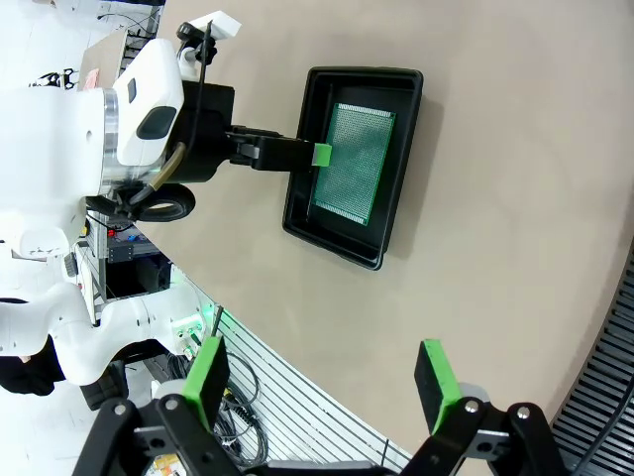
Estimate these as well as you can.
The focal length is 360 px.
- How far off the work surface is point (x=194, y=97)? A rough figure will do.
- 0.18 m
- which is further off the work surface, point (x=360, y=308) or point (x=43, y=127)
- point (x=43, y=127)
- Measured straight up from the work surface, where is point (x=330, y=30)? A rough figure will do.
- 0.00 m
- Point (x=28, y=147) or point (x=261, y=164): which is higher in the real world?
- point (x=28, y=147)
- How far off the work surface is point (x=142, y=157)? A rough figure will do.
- 0.22 m
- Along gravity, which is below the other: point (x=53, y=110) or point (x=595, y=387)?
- point (x=595, y=387)
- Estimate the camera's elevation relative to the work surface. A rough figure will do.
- 0.32 m
